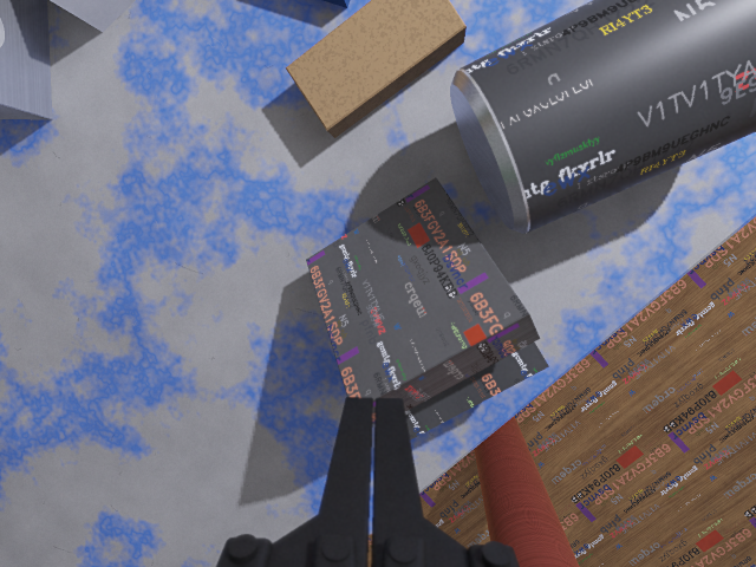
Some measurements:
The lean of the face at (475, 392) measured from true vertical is 90 deg.
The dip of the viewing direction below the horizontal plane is 80 deg.
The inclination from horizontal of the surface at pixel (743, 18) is 0 deg.
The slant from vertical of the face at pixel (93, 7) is 0 deg.
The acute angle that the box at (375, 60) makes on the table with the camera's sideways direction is 34 deg.
